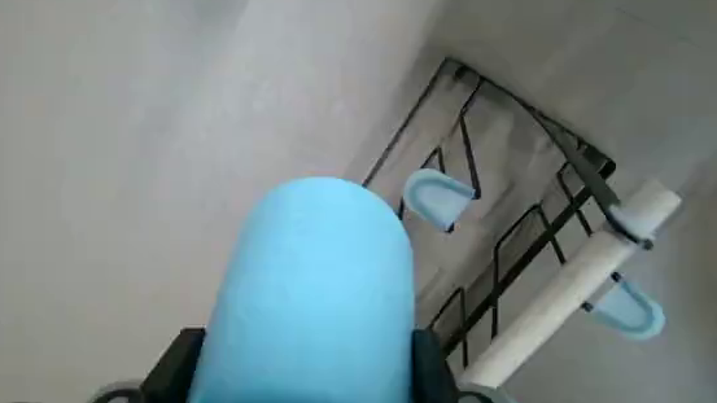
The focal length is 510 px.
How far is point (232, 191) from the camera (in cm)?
38.3
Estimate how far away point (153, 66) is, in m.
0.355
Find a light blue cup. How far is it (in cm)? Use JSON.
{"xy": [300, 399], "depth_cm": 10.4}
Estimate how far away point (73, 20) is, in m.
0.350
